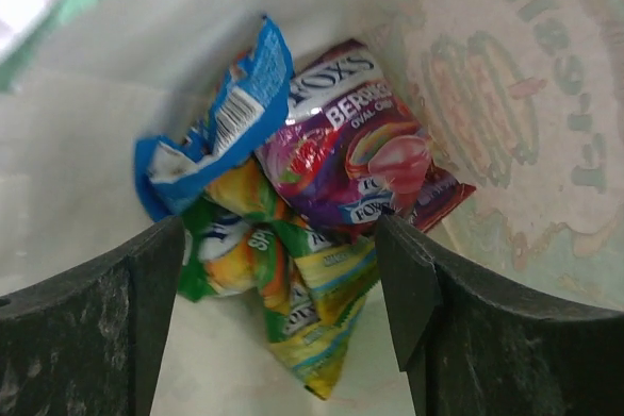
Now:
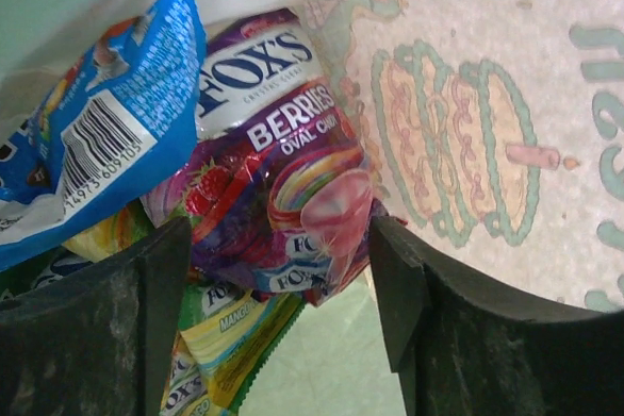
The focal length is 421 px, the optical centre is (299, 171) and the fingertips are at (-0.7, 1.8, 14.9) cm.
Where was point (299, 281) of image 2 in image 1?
[372, 213]
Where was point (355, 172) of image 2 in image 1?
[410, 138]
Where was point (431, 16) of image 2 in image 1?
[440, 14]
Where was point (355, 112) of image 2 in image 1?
[419, 106]
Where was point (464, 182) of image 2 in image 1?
[497, 131]
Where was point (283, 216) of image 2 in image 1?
[356, 168]
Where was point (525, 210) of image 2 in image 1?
[532, 132]
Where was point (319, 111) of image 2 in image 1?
[377, 97]
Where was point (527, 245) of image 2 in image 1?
[540, 158]
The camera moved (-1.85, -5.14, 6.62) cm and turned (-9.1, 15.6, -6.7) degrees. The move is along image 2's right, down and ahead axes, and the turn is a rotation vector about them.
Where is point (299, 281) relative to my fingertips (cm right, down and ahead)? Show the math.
Match in image 1: (372, 213)
Lens distortion: small
Without the rotation = (372, 213) rotated by (9.1, -15.6, 6.7) degrees = (255, 147)
Shift in y = 147 - 281 = -134 px
Pixels from centre = 147 - 171 = -24 px
Depth = (focal length * move down - pixels from centre * move ahead) / shift = (421 * (-5.14) - (-24) * 6.62) / (-134) = (-2163.94 - (-158.88)) / (-134) = -2005.06 / (-134) = 15.0 cm
Right of the camera = (x - centre x) * depth / focal length = (299 - 299) * 15.0 / 421 = 0.0 cm
Down from the camera = (y - centre y) * depth / focal length = (281 - 171) * 15.0 / 421 = 3.9 cm
Offset = (right, down, depth) - fingertips = (0.0, 3.9, 15.0) - (-0.7, 1.8, 14.9) = (0.7, 2.1, 0.1) cm
Would closing now pinch that exact spot? maybe
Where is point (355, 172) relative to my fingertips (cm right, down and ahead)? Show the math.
Match in image 1: (410, 138)
Lens distortion: small
Without the rotation = (410, 138) rotated by (9.1, -15.6, 6.7) degrees = (301, 78)
Shift in y = 78 - 172 = -94 px
Pixels from centre = 78 - 171 = -93 px
Depth = (focal length * move down - pixels from centre * move ahead) / shift = (421 * (-5.14) - (-93) * 6.62) / (-94) = (-2163.94 - (-615.66)) / (-94) = -1548.28 / (-94) = 16.5 cm
Right of the camera = (x - centre x) * depth / focal length = (355 - 299) * 16.5 / 421 = 2.2 cm
Down from the camera = (y - centre y) * depth / focal length = (172 - 171) * 16.5 / 421 = 0.0 cm
Offset = (right, down, depth) - fingertips = (2.2, 0.0, 16.5) - (-0.7, 1.8, 14.9) = (2.9, -1.8, 1.6) cm
Would closing now pinch that exact spot? no
